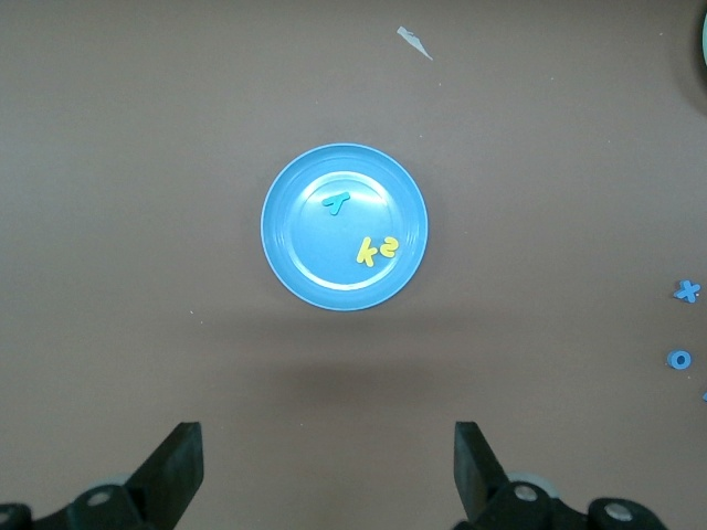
The distance from the gripper fingertips to the blue plate @ (345, 214) is what? I need it in inches.
15.1 inches.
